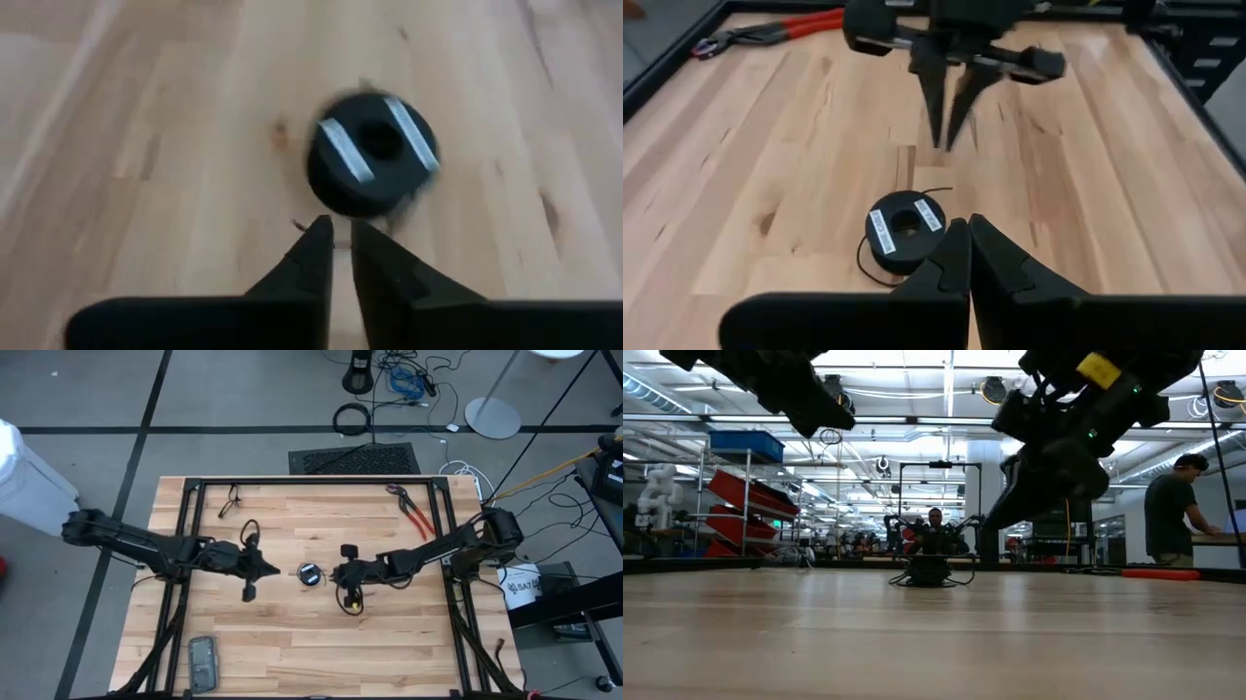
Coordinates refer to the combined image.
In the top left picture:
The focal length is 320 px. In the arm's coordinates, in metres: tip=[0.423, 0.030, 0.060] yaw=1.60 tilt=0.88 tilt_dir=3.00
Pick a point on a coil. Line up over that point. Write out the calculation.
Coil: pixel (373, 154)
Going straight down, the gripper lands at: (309, 268)
Gap right in the picture ≈ 0.026 m
Gap up in the picture ≈ 0.051 m
Picture right, in the arm's axes = (cos(yaw), sin(yaw)) = (cos(1.60), sin(1.60)) = (-0.029, 1.000)
Picture up, in the arm's axes = (-sin(yaw), cos(yaw)) = (-1.000, -0.029)
Move = gap right * picture right + gap up * picture up = 0.026 * (-0.029, 1.000) + 0.051 * (-1.000, -0.029) = (-0.052, 0.025) m
New position = tip + move = (0.423, 0.030) + (-0.052, 0.025) = (0.371, 0.055) m
Length of the move = sqrt((-0.052)^2 + 0.025^2) = 0.058 m
Lined up before moving (within 0.02 m)? 0.058 >= 0.02, so no
